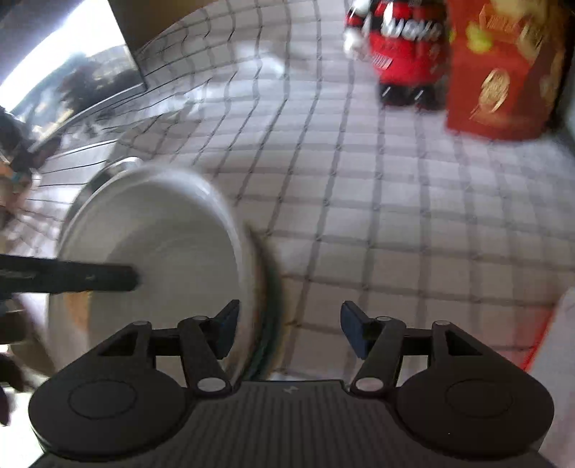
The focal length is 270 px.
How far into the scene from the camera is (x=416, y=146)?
0.268m

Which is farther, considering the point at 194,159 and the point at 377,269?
the point at 194,159

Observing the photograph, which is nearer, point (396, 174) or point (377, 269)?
point (377, 269)

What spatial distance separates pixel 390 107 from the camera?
1.021 ft

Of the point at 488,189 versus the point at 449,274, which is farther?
the point at 488,189

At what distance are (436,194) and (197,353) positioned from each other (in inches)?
9.81

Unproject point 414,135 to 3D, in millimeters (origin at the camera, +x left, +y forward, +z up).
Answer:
(-148, 278, 128)

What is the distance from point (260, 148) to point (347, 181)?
0.123m

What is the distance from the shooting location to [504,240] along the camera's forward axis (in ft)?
0.632

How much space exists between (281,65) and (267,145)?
0.142 meters

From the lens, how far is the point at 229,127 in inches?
14.33

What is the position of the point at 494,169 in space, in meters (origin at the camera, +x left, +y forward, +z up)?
(-0.230, 0.230, 0.082)

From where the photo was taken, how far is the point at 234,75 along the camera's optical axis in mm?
368

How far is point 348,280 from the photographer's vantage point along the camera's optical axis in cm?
21.5

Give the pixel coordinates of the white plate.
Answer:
(151,252)

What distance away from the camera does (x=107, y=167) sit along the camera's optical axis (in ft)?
0.957

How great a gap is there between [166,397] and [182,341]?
28 millimetres

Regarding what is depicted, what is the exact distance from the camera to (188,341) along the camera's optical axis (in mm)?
76
